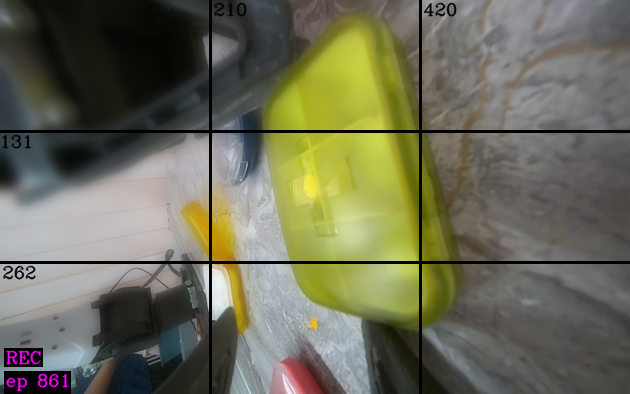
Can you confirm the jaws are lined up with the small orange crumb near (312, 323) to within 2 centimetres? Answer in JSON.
{"estimate": false}

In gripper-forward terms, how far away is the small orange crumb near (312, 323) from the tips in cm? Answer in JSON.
{"estimate_cm": 3.0}

